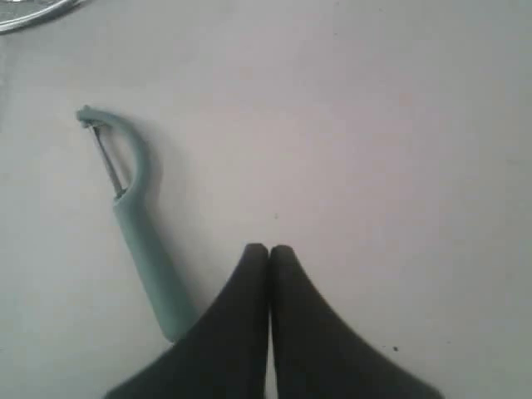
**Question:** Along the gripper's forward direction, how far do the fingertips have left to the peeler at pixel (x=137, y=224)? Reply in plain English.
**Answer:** Approx. 0.134 m.

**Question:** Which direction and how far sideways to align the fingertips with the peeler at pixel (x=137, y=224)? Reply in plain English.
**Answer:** From here, 0.080 m left.

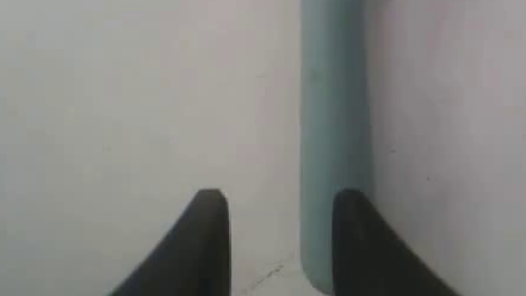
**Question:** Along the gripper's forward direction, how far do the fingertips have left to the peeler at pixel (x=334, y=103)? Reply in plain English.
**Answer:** Approx. 0.055 m.

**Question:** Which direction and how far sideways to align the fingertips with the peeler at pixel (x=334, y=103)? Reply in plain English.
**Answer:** From here, 0.017 m right.

